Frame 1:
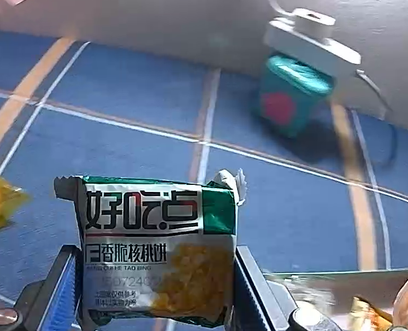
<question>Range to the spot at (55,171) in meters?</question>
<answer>The camera is 0.311 metres from the spot at (55,171).</answer>
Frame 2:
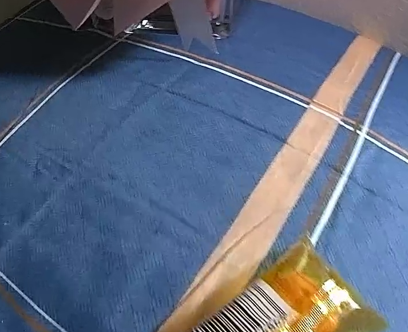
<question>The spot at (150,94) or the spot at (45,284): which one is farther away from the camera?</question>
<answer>The spot at (150,94) lies farther out.</answer>
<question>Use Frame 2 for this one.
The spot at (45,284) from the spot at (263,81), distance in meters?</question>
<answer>My estimate is 0.217 metres.</answer>
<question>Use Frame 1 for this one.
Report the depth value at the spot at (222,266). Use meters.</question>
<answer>About 0.109 metres from the camera.</answer>
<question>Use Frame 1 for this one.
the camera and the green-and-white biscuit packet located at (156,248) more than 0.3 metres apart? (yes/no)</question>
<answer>no</answer>
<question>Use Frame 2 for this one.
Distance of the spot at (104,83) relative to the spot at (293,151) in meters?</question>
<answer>Best guess: 0.163 metres.</answer>
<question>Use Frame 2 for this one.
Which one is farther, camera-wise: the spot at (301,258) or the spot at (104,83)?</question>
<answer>The spot at (104,83) is deeper.</answer>
